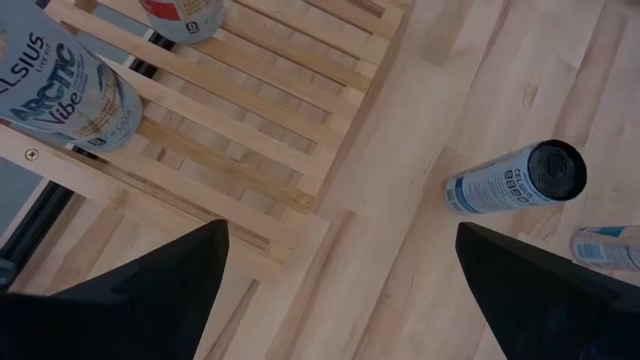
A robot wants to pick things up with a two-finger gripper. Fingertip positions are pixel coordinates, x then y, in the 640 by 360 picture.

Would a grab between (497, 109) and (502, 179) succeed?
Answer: No

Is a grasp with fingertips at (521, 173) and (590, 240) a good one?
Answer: No

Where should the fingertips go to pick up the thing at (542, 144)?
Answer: [[517, 138], [545, 216]]

